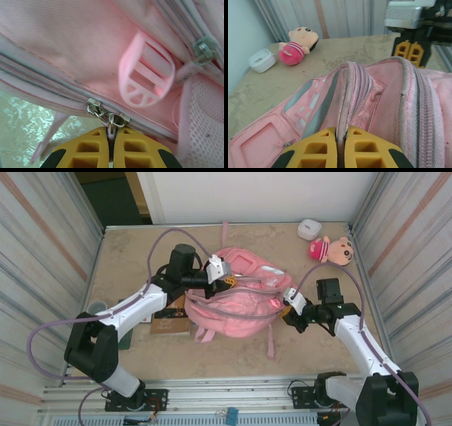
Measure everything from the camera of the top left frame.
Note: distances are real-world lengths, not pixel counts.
point 54,142 → point 68,90 length - 158mm
point 77,156 → point 102,115 length - 32mm
point 102,138 → point 48,115 length - 176mm
point 102,115 camera distance - 89mm
range to point 77,156 - 59mm
point 68,90 or point 54,142 farther away - Point 54,142
depth reading for point 102,138 - 73mm
